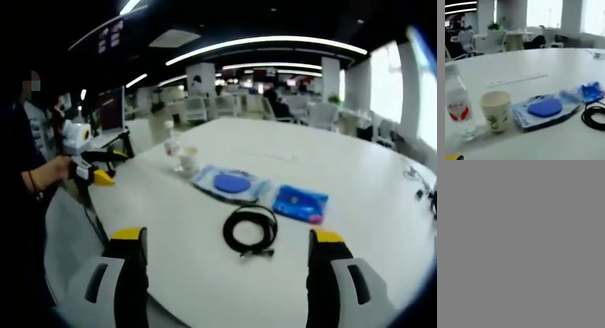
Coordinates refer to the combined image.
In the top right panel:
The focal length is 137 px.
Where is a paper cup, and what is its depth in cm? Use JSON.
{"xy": [496, 111], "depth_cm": 27.8}
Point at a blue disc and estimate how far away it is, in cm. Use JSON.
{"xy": [545, 109], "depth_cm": 38.8}
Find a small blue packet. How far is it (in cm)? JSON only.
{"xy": [592, 91], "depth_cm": 50.1}
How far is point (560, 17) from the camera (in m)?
2.924
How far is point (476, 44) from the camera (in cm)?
264.6
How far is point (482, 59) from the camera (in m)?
0.879
